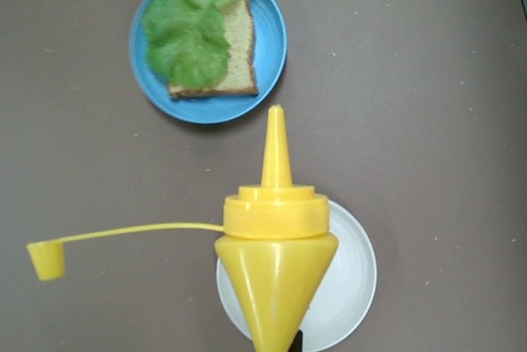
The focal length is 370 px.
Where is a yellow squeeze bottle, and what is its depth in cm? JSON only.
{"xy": [275, 250], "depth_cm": 12.0}
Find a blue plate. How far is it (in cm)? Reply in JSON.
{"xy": [212, 110], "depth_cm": 47.7}
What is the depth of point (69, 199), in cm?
49.5
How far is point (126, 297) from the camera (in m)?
0.493
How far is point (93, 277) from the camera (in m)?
0.494
